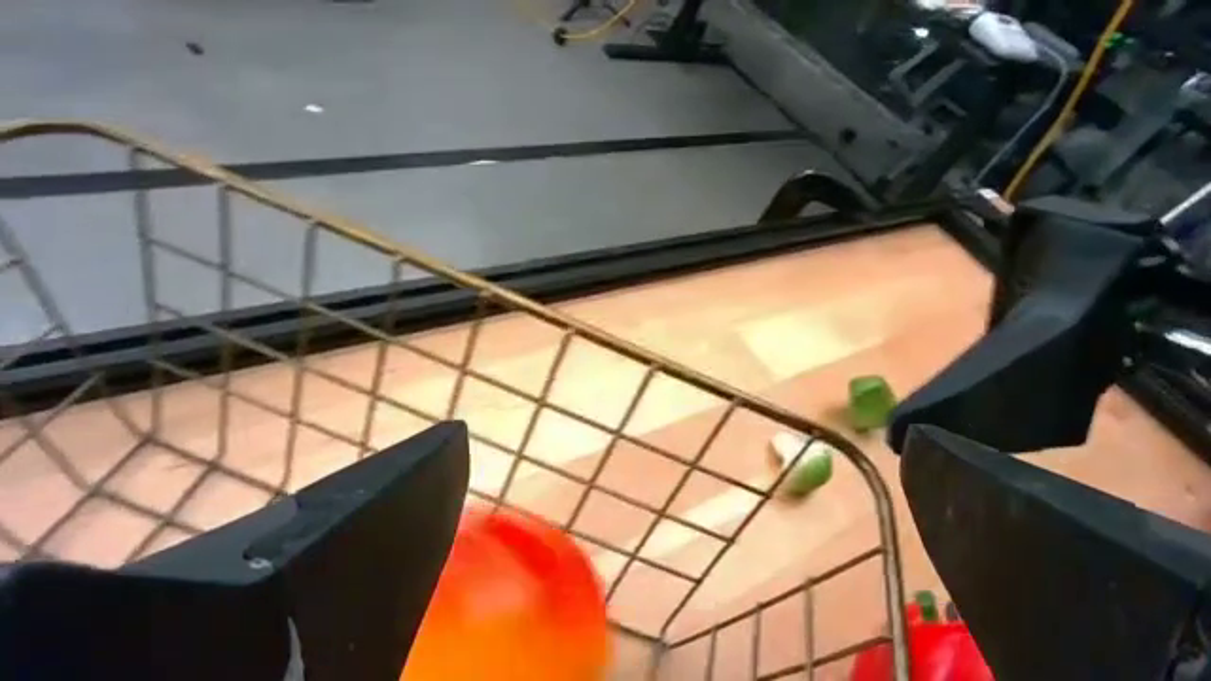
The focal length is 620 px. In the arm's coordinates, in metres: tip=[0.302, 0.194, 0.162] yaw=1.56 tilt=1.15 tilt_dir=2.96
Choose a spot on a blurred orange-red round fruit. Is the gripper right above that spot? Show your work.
Blurred orange-red round fruit: pixel (504, 596)
Where the gripper would land: (545, 618)
Offset right in the image ≈ -0.012 m
Offset up in the image ≈ 0.004 m
Image right, in the arm's axes = (cos(yaw), sin(yaw)) = (cos(1.56), sin(1.56)) = (0.011, 1.000)
Image up, in the arm's axes = (-sin(yaw), cos(yaw)) = (-1.000, 0.011)
Move = offset right × image right + offset up × image up = -0.012 × (0.011, 1.000) + 0.004 × (-1.000, 0.011) = (-0.004, -0.012) m
Target = tip + move = (0.302, 0.194) + (-0.004, -0.012) = (0.298, 0.182) m
Distance to move = √((-0.004)² + (-0.012)²) = 0.013 m
Lined up (within 0.02 m)? 0.013 < 0.02, so yes
